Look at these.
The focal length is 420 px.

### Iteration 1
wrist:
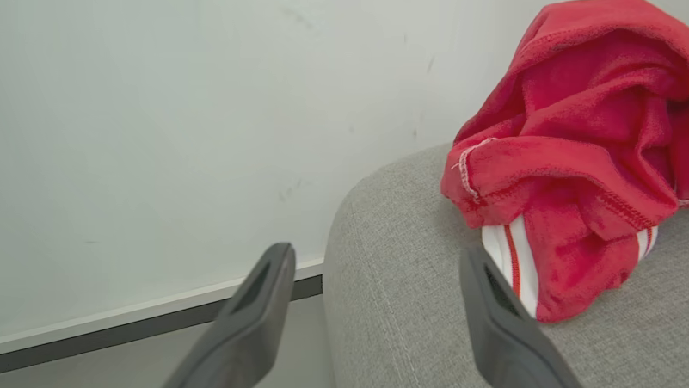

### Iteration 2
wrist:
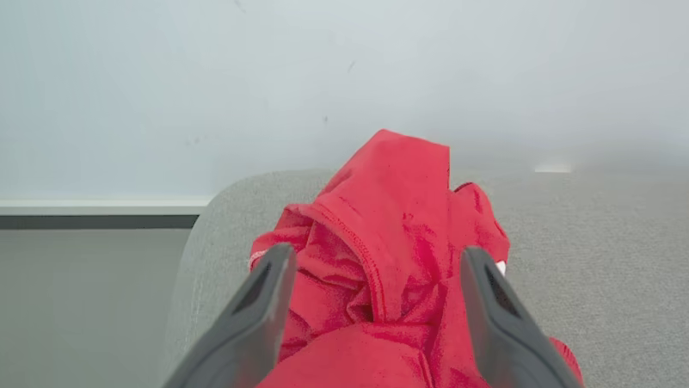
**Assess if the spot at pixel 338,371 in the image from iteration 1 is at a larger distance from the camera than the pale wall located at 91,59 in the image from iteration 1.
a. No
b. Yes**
a. No

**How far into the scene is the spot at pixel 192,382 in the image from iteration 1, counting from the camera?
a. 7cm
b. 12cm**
a. 7cm

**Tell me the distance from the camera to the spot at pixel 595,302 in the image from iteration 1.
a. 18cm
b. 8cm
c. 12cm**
a. 18cm

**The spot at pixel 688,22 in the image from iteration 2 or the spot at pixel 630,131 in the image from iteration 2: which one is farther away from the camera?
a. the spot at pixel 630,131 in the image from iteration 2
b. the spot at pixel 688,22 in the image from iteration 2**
a. the spot at pixel 630,131 in the image from iteration 2

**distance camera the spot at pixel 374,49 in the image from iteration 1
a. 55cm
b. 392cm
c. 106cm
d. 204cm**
a. 55cm

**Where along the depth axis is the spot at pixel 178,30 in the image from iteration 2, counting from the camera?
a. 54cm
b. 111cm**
a. 54cm

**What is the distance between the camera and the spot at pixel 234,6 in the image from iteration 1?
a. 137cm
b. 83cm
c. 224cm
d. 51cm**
d. 51cm

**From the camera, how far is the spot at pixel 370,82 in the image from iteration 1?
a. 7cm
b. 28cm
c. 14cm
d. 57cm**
d. 57cm

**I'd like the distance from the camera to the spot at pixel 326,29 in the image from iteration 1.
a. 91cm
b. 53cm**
b. 53cm

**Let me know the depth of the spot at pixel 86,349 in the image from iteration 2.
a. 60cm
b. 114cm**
a. 60cm

